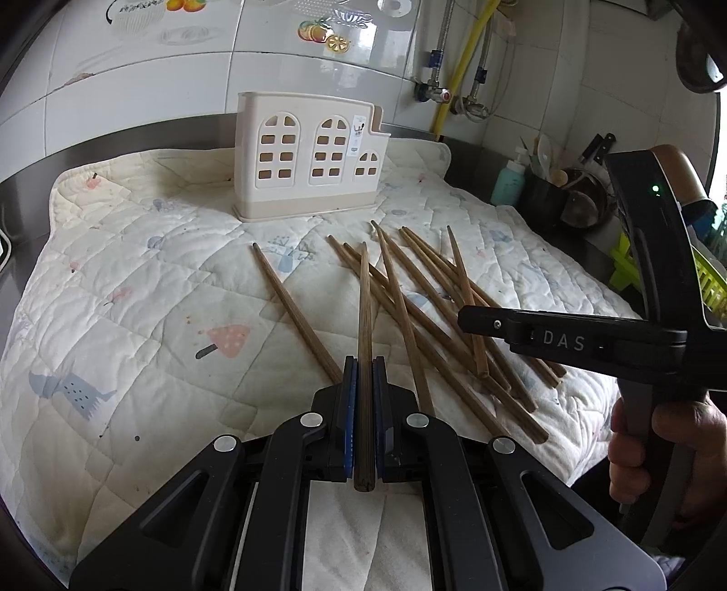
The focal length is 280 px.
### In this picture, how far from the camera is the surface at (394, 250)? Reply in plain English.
Relative to the camera, the surface at (394, 250) sits at a depth of 279 millimetres.

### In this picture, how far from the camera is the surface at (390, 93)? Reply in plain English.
Relative to the camera, the surface at (390, 93) sits at a depth of 450 millimetres.

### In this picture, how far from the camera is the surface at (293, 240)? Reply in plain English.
Relative to the camera, the surface at (293, 240) sits at a depth of 263 millimetres.

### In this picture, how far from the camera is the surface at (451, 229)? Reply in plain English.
Relative to the camera, the surface at (451, 229) sits at a depth of 340 millimetres.

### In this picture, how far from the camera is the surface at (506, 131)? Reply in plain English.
Relative to the camera, the surface at (506, 131) sits at a depth of 590 millimetres.

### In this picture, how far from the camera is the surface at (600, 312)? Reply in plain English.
Relative to the camera, the surface at (600, 312) sits at a depth of 275 millimetres.

